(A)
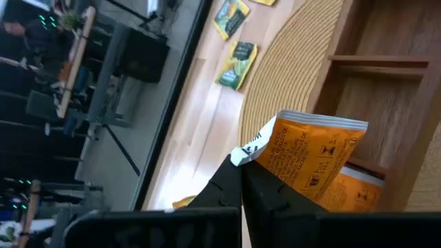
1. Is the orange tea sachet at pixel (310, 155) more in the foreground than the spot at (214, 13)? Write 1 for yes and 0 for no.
1
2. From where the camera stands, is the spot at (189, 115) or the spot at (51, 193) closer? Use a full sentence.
In the depth comparison of the spot at (189, 115) and the spot at (51, 193), the closer one is the spot at (189, 115).
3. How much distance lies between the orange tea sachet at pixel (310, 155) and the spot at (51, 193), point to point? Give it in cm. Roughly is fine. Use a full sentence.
The 3D distance between the orange tea sachet at pixel (310, 155) and the spot at (51, 193) comes to 391 cm.
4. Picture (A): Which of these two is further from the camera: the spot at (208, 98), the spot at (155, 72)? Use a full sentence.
Of the spot at (208, 98) and the spot at (155, 72), the camera is farther from the spot at (155, 72).
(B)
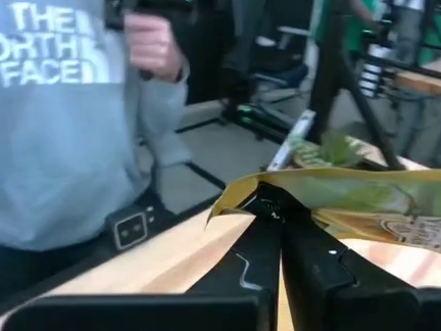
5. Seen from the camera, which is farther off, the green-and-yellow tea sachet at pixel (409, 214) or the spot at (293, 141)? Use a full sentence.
Comparing the green-and-yellow tea sachet at pixel (409, 214) with the spot at (293, 141), the object at greater depth is the spot at (293, 141).
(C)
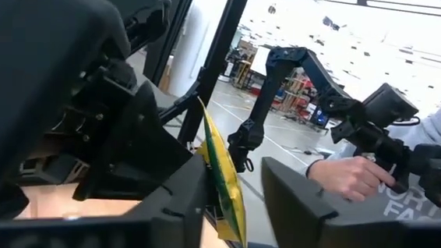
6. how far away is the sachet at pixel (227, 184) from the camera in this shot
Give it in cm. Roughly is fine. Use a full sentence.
The z-distance from the camera to the sachet at pixel (227, 184) is 10 cm.
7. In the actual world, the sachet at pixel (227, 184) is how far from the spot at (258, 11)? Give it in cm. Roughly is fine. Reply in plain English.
Straight-line distance, the sachet at pixel (227, 184) to the spot at (258, 11): 483 cm.
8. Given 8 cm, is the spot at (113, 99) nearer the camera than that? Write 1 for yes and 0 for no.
0
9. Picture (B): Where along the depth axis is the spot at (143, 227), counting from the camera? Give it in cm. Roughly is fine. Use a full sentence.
Along the camera's viewing axis, the spot at (143, 227) is 48 cm out.
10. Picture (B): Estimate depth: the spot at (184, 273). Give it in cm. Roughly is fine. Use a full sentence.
The camera is separated from the spot at (184, 273) by 44 cm.
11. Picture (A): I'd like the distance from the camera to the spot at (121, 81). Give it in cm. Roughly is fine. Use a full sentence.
The depth of the spot at (121, 81) is 292 cm.
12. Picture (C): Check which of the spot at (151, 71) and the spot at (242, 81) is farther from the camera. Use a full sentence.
Depth comparison of the spot at (151, 71) and the spot at (242, 81): the farther is the spot at (242, 81).
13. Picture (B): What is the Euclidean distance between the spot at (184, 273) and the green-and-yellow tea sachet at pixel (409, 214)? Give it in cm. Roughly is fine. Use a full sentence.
Taking depth into account, the spot at (184, 273) and the green-and-yellow tea sachet at pixel (409, 214) are 38 cm apart.
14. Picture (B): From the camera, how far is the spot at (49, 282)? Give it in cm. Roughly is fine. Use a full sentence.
The distance between the lens and the spot at (49, 282) is 43 cm.
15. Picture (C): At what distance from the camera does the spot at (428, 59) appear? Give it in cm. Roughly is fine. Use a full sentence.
The camera is separated from the spot at (428, 59) by 336 cm.
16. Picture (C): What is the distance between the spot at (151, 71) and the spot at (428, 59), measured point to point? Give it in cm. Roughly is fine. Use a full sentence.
The Euclidean distance from the spot at (151, 71) to the spot at (428, 59) measures 379 cm.
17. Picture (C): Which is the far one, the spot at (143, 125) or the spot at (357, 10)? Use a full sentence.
Out of the spot at (143, 125) and the spot at (357, 10), the one further from the camera is the spot at (357, 10).
